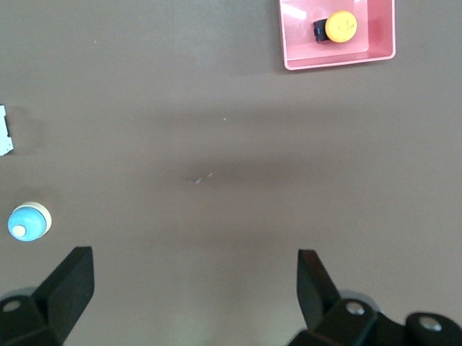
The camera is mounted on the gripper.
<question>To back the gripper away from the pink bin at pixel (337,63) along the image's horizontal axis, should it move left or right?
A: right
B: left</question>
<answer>B: left</answer>
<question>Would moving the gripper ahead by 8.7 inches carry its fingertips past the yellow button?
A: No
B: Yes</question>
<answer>A: No</answer>
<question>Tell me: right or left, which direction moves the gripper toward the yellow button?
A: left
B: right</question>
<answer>B: right</answer>
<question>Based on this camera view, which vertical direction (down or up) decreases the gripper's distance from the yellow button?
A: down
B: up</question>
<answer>B: up</answer>
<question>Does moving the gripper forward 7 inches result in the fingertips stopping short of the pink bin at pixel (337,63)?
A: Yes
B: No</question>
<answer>A: Yes</answer>
